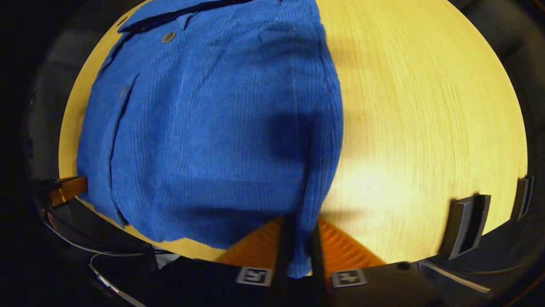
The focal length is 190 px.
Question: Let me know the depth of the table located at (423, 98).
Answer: 5.1 in

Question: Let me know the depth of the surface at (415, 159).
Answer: 5.1 in

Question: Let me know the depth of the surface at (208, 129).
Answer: 6.0 in

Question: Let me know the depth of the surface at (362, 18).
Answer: 5.9 in

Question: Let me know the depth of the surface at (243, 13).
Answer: 6.1 in

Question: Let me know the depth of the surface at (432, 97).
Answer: 5.0 in

